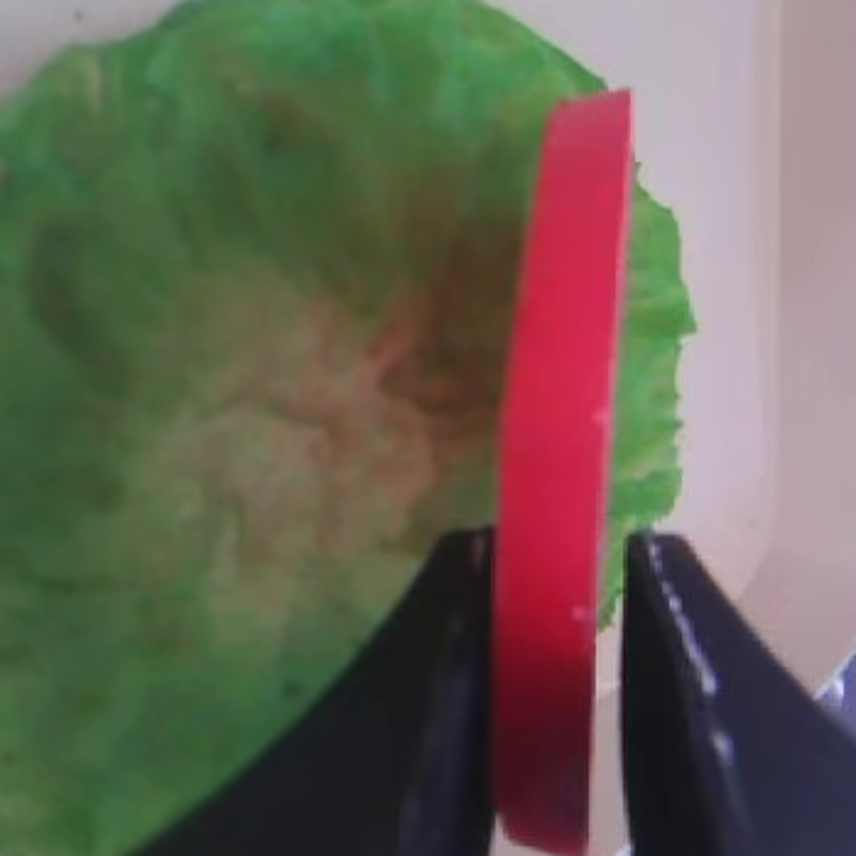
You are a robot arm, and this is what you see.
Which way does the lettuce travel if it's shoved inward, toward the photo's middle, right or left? Right.
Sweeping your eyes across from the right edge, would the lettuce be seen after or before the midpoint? After.
